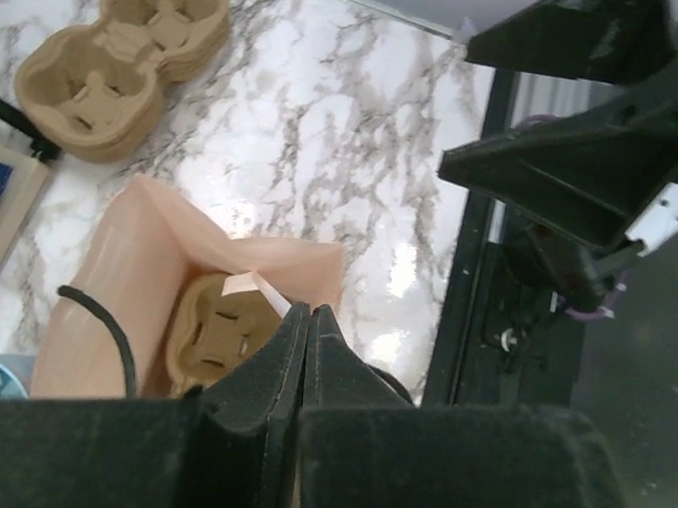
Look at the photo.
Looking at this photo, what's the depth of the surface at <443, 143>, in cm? 57.9 cm
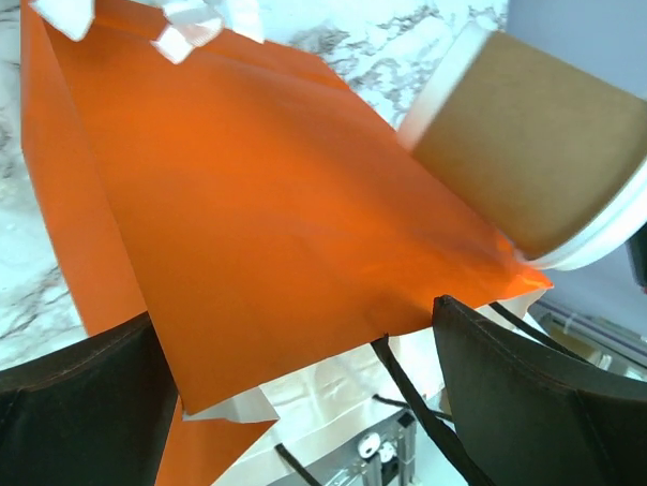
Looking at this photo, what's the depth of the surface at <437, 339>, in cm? 14.2 cm
